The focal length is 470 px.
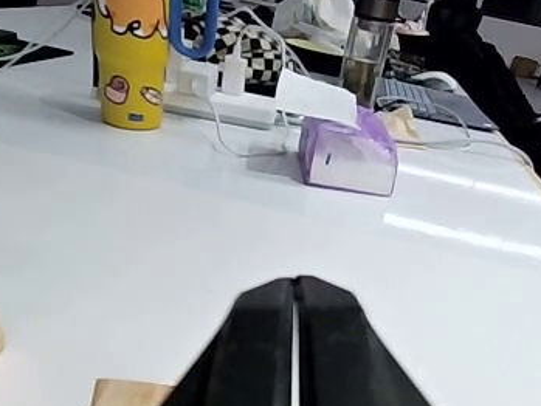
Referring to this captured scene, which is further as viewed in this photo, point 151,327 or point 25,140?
point 25,140

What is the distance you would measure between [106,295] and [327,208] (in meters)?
0.24

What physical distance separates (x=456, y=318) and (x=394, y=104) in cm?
68.9

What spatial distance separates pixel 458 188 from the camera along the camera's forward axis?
0.57 meters

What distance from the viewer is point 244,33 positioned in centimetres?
75.5

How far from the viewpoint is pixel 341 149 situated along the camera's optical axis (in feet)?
1.61

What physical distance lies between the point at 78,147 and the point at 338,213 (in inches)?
10.57

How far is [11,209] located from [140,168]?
0.466 ft

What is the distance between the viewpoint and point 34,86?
67.6cm

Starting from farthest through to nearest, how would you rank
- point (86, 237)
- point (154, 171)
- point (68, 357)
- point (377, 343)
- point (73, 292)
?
point (154, 171), point (86, 237), point (73, 292), point (68, 357), point (377, 343)

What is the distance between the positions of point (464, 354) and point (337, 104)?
327 mm

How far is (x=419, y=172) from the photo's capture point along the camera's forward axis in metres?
0.61

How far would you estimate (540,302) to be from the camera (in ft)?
1.14

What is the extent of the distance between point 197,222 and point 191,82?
316 millimetres

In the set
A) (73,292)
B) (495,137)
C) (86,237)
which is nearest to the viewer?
(73,292)

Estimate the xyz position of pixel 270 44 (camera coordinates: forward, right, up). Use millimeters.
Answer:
(782, 1, 243)

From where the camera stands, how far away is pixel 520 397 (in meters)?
0.25

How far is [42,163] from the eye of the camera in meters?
0.44

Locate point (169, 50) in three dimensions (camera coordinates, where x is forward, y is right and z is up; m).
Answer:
(0.578, -0.115, 0.172)

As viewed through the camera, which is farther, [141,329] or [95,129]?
[95,129]

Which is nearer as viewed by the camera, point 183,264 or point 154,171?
point 183,264

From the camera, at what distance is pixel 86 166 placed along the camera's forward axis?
0.45 metres

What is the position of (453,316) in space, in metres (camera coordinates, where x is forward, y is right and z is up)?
(0.310, 0.125, -0.077)
